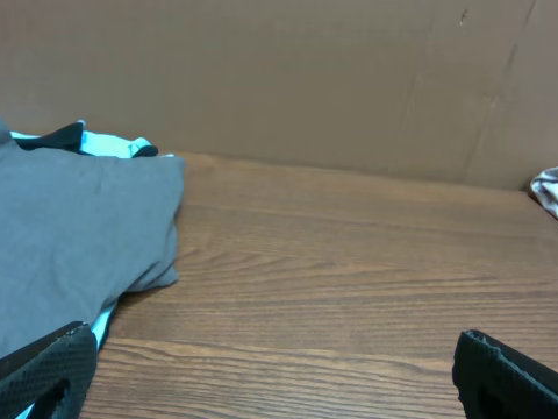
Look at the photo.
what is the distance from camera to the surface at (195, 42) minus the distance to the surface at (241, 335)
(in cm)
22.3 centimeters farther.
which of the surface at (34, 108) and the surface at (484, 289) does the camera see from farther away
The surface at (34, 108), I'd say.
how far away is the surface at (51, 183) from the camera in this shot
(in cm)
It's roughly 41.0 centimeters from the lens.
